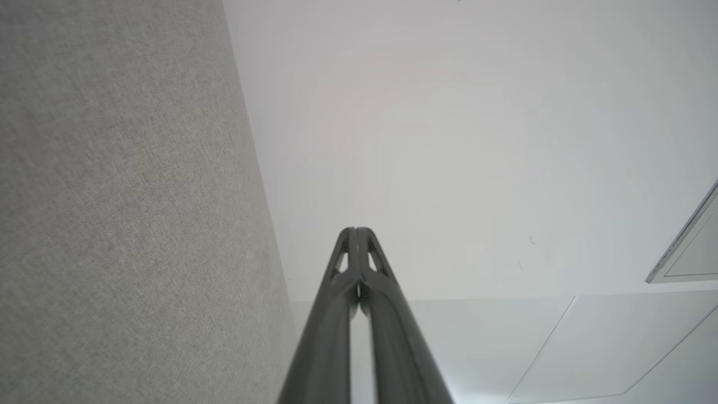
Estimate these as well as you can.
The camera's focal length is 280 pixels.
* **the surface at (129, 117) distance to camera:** 15.8 centimetres
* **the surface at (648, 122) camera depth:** 48.8 centimetres
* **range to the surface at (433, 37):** 45.6 centimetres
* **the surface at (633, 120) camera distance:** 48.7 centimetres
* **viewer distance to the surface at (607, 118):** 48.9 centimetres
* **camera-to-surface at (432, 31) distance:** 45.1 centimetres
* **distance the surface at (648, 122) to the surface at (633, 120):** 3.2 centimetres
